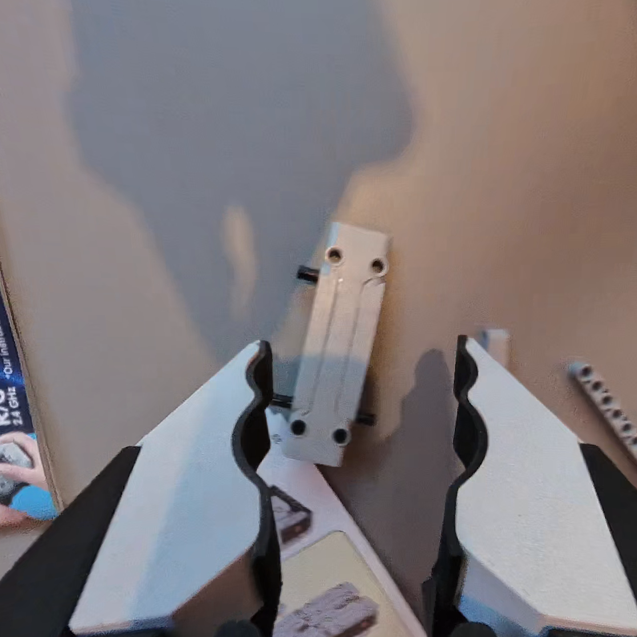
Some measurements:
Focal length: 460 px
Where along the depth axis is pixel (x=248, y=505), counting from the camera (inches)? 3.0 in
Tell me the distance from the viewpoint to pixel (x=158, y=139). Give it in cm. 17.8 cm
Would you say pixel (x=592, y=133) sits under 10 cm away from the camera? No
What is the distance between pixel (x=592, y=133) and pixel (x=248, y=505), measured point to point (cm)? 18.5 cm
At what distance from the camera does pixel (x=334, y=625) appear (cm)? 18.5 cm
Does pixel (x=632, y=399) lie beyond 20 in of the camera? No
